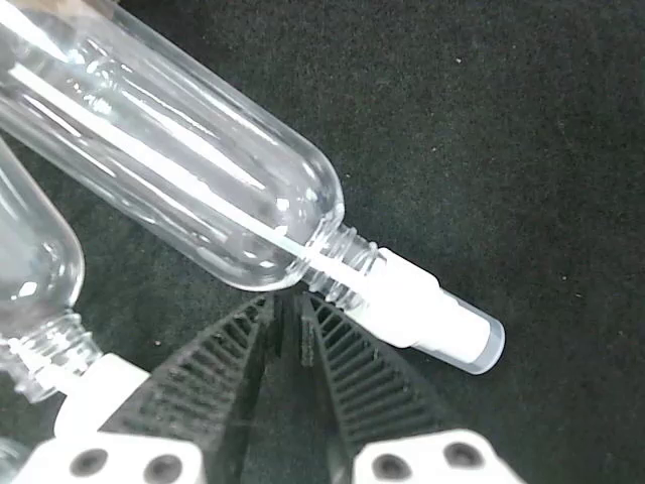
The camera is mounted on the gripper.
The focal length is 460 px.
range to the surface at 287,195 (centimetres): 13
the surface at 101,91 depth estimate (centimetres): 13
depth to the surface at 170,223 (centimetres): 13
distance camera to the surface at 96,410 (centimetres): 12
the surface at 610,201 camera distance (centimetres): 16
